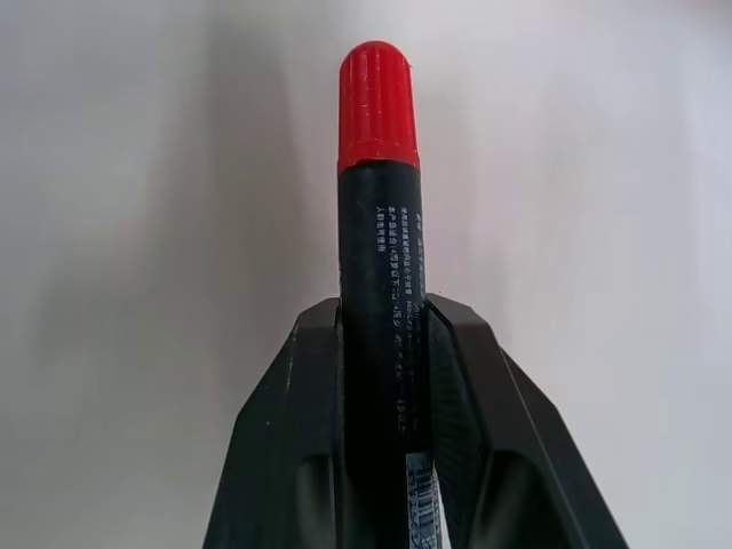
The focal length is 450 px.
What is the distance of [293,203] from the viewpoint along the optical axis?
0.403ft

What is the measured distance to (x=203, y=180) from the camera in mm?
120

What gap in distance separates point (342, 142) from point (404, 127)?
13 mm

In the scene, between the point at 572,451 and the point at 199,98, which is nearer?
the point at 572,451

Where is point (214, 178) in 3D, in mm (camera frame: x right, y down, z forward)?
(-39, -25, 121)

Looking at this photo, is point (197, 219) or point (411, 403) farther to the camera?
point (197, 219)

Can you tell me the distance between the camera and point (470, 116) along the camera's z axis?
150mm

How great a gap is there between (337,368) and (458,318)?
2.3 cm

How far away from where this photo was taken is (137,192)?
0.377 feet

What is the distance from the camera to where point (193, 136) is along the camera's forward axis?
4.89 inches

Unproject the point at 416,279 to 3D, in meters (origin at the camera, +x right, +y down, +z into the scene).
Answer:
(0.010, 0.001, 0.084)

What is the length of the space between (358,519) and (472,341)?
36 millimetres

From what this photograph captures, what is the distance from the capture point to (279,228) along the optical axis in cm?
11.9

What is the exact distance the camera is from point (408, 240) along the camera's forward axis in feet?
0.276

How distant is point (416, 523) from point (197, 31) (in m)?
0.144

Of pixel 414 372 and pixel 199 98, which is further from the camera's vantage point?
pixel 199 98

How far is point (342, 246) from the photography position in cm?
8.6

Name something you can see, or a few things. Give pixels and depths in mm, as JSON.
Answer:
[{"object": "dark marker", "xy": [380, 263], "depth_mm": 82}]
